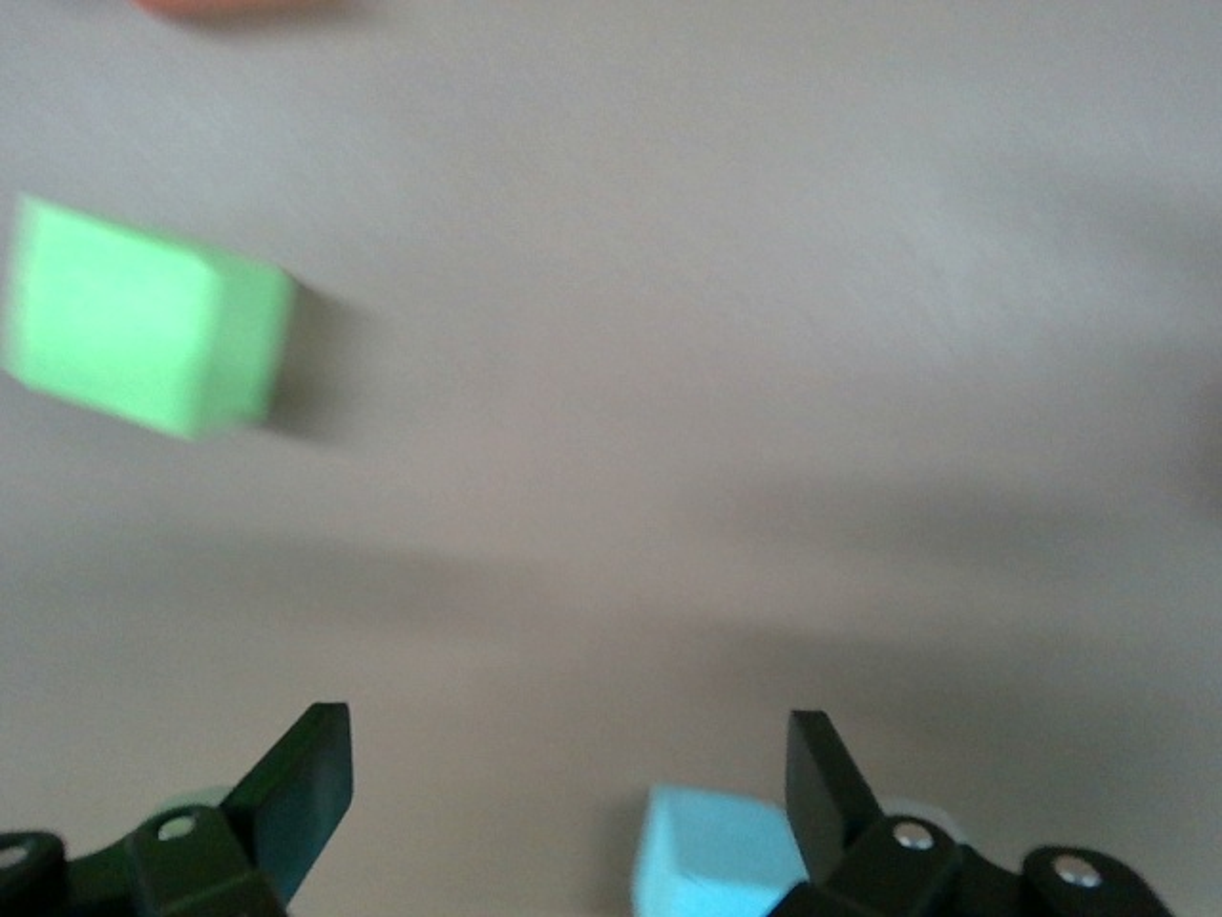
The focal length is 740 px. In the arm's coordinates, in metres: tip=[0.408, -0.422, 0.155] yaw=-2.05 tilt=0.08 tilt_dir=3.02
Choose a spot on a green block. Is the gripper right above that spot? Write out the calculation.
Green block: at (149, 329)
Spot straight below the gripper: (582, 549)
Offset right in the image ≈ -0.138 m
Offset up in the image ≈ 0.096 m
Image right, in the arm's axes = (cos(yaw), sin(yaw)) = (cos(-2.05), sin(-2.05)) = (-0.461, -0.887)
Image up, in the arm's axes = (-sin(yaw), cos(yaw)) = (0.887, -0.461)
Move = offset right · image right + offset up · image up = -0.138 · (-0.461, -0.887) + 0.096 · (0.887, -0.461) = (0.149, 0.078) m
Target = tip + move = (0.408, -0.422) + (0.149, 0.078) = (0.557, -0.344) m
Distance to move = √(0.149² + 0.078²) = 0.168 m
Lined up (within 0.02 m)? 0.168 ≥ 0.02, so no
